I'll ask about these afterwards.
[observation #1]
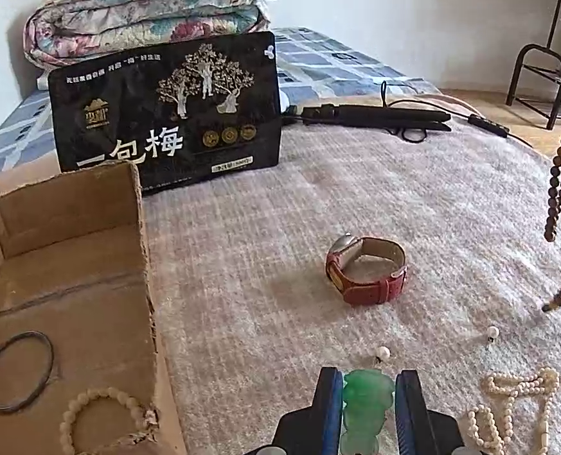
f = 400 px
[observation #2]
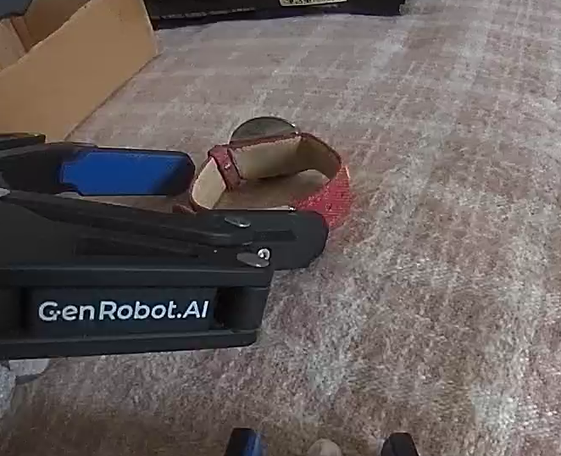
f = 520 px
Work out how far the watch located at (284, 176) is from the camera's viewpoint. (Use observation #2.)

21.4 centimeters

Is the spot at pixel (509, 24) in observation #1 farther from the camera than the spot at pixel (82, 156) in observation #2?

Yes

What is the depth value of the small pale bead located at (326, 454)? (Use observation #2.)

12.2 centimeters

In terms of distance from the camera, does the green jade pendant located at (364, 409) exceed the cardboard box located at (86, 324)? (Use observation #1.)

No

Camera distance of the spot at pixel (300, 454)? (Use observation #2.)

12.7 centimeters

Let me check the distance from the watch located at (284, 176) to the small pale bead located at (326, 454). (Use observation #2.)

12.1 centimeters

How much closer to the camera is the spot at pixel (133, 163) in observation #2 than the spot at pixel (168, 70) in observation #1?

16.0 centimeters

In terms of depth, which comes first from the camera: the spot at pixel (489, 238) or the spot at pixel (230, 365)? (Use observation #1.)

The spot at pixel (230, 365)

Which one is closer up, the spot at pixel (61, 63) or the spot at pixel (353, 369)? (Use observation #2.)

The spot at pixel (353, 369)

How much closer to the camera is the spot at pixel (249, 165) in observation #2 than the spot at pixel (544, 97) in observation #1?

172.9 centimeters

